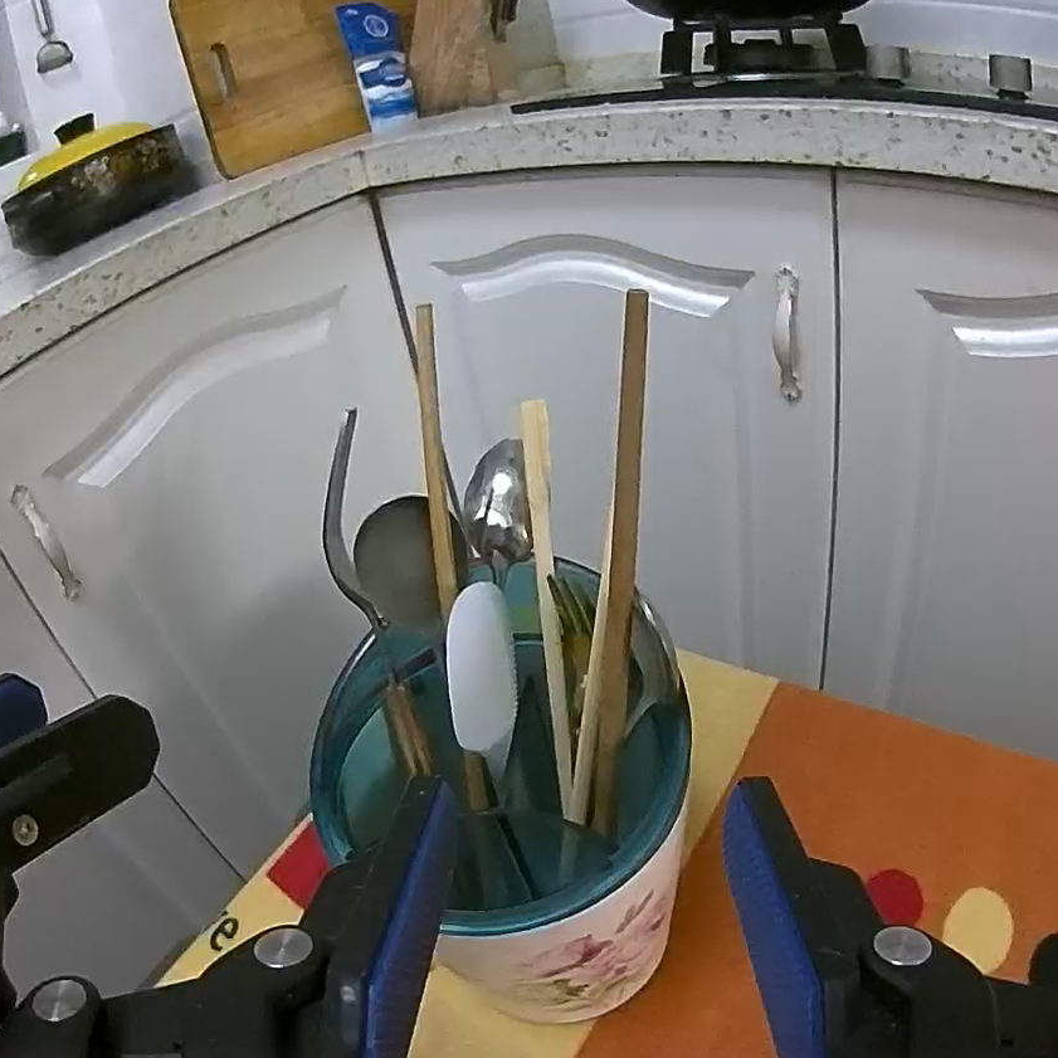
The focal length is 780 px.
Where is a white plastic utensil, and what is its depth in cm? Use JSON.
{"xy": [479, 667], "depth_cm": 25.3}
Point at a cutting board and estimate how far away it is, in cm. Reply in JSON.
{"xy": [282, 57], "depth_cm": 76.3}
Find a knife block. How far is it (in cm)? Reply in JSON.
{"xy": [464, 25], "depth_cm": 81.2}
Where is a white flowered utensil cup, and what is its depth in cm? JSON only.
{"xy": [571, 950], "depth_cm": 21.0}
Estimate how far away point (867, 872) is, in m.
0.302
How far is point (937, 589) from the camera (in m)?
0.618
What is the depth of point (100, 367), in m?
0.502
